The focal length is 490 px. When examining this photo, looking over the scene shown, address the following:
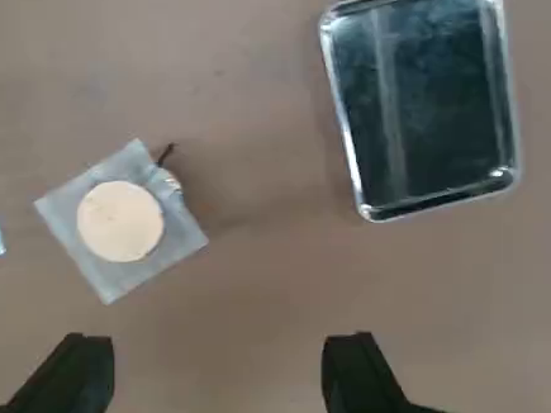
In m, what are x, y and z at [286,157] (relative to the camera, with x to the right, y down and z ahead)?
(0.013, -0.060, 0.596)

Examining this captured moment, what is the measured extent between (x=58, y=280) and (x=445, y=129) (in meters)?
0.519

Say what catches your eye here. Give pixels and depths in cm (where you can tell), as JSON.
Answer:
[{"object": "mesh square", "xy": [120, 222]}, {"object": "tray", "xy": [421, 91], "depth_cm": 58.5}]

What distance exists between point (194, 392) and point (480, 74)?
551mm

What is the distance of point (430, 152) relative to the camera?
1.990 feet

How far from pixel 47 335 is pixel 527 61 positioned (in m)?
0.693

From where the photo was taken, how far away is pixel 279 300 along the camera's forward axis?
2.125 ft

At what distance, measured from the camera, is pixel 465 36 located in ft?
1.873

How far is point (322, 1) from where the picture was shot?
0.550m

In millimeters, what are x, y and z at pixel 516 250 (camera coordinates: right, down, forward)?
(313, 57, 653)

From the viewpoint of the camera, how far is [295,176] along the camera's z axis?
0.604 m

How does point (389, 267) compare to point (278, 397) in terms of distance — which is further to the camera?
point (278, 397)

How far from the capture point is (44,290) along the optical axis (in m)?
0.620

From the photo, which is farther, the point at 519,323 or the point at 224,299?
the point at 519,323

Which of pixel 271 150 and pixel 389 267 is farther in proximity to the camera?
pixel 389 267

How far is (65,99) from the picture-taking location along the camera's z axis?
21.97 inches

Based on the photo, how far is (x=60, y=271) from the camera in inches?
24.21

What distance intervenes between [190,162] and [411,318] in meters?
0.358
